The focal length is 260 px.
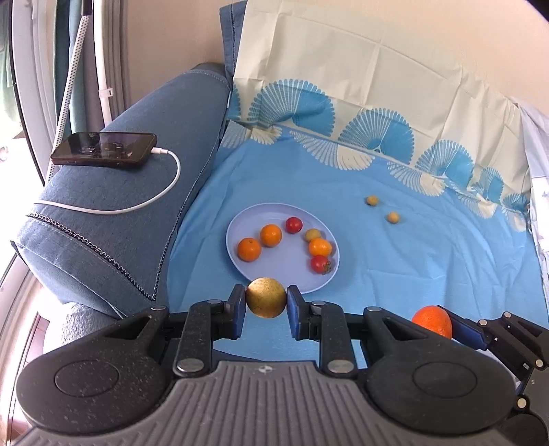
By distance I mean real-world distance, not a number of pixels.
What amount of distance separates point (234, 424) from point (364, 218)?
1.816ft

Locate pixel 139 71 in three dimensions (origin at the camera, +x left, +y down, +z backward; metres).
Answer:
(0.502, -0.622, -0.767)

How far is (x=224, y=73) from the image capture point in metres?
0.672

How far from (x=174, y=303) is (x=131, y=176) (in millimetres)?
182

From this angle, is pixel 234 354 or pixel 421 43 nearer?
pixel 234 354

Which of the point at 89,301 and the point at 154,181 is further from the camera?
the point at 154,181

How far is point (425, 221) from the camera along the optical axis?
1.893 ft

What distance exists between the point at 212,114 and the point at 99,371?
576mm

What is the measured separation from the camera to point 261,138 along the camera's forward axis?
0.670m

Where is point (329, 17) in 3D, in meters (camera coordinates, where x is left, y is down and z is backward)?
(-0.169, -0.584, -0.507)

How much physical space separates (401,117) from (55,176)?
0.858 metres

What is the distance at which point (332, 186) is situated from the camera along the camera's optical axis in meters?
0.594

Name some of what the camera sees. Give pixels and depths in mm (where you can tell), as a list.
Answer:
- small brown-yellow fruit (266,297): 131 mm
- lilac plate (240,226): 441 mm
- phone (103,149): 280 mm
- white cable (140,206)

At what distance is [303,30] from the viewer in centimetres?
53.4

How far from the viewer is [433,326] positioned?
13.4cm

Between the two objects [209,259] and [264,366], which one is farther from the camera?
[209,259]

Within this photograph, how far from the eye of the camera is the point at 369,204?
0.576 meters

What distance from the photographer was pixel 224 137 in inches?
25.72
